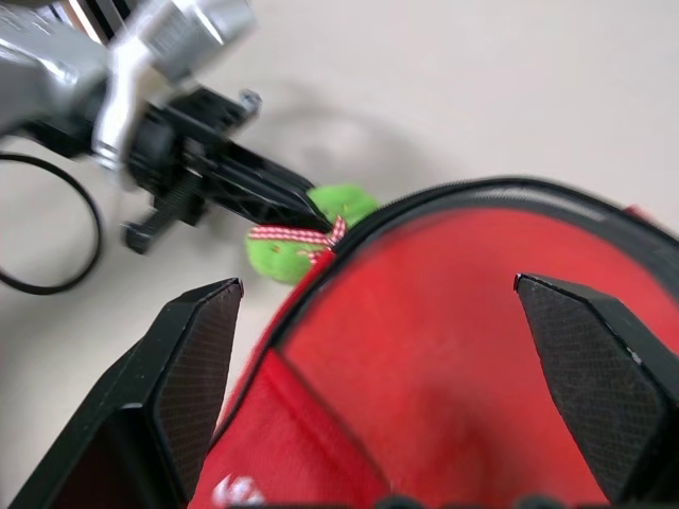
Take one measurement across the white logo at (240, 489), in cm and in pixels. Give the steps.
True span ≈ 1.6 cm
Edge pixels: (212, 493), (257, 488)
Apparent span = √((257 − 212)² + (493 − 488)²) = 45 px
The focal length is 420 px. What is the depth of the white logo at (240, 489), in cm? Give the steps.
Depth = focal length × true span / apparent span = 420 × 1.6 / 45 = 14.9 cm
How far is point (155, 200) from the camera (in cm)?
23.5
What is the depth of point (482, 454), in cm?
14.0
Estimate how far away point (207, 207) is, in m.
0.25
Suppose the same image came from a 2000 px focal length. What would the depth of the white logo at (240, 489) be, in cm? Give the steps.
Depth = focal length × true span / apparent span = 2000 × 1.6 / 45 = 71.1 cm
